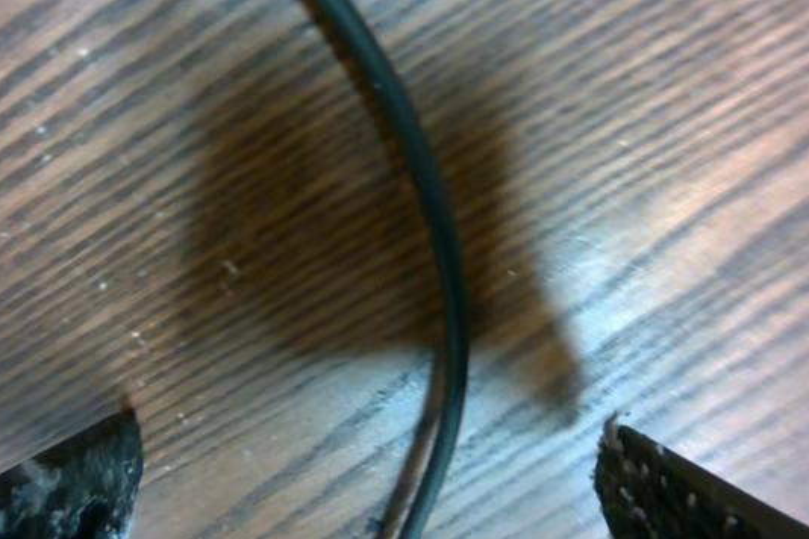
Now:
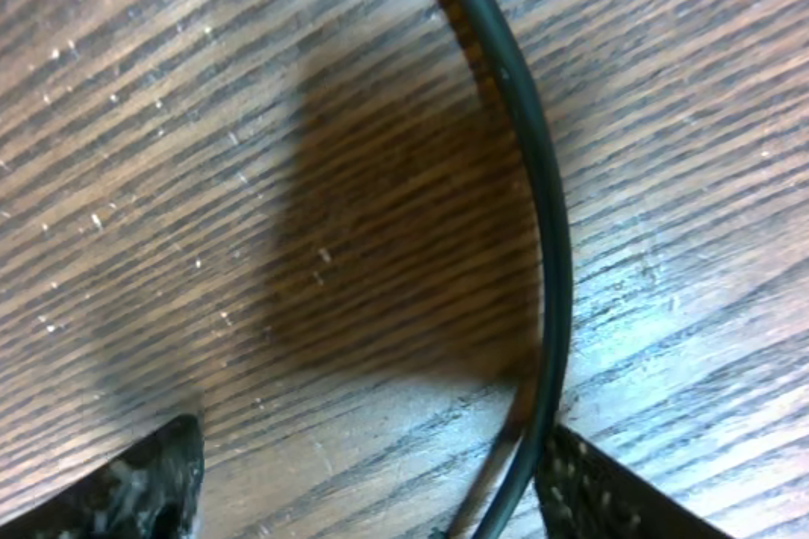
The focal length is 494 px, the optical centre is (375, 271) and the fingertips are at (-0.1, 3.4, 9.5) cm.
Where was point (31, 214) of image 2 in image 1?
out of view
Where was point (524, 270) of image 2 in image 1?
[425, 264]
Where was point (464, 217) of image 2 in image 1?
[362, 219]
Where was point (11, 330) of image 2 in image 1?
out of view
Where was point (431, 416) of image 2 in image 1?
[353, 412]
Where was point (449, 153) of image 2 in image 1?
[339, 160]
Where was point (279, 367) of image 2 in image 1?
[198, 380]
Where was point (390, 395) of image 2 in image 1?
[311, 396]
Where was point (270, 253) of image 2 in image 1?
[176, 269]
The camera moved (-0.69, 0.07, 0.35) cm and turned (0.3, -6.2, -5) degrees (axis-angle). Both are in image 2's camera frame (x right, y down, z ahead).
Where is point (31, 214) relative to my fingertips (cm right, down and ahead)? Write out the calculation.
In image 1: out of view, so can't triangulate
Estimated depth ≈ 8.3 cm
Right of the camera = (x - centre x) * depth / focal length = (31 - 375) * 8.3 / 494 = -5.8 cm
Down from the camera = (y - centre y) * depth / focal length = (214 - 271) * 8.3 / 494 = -1.0 cm
From the fingertips = (right, down, depth) - fingertips = (-5.8, -1.0, 8.3) - (-0.1, 3.4, 9.5) = (-5.7, -4.4, -1.2) cm
Is that point where the fingertips would close? no
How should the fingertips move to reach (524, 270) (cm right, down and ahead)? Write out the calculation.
In image 1: (425, 264)
Lens distortion: small
Corrected for the turn = (425, 264) rotated by (-0.3, 6.2, 5) degrees = (480, 273)
Disparity in x = 480 - 524 = -44 px
Pixels from centre = 480 - 375 = 105 px
Depth = (focal length * move right - pixels from centre * move ahead) / disparity = (494 * (-0.69) - 105 * 0.35) / (-44) = (-340.86 - 36.75) / (-44) = -377.61 / (-44) = 8.6 cm
Right of the camera = (x - centre x) * depth / focal length = (524 - 375) * 8.6 / 494 = 2.6 cm
Down from the camera = (y - centre y) * depth / focal length = (270 - 271) * 8.6 / 494 = 0.0 cm
From the fingertips = (right, down, depth) - fingertips = (2.6, 0.0, 8.6) - (-0.1, 3.4, 9.5) = (2.7, -3.4, -0.9) cm
Is that point where the fingertips would close? no
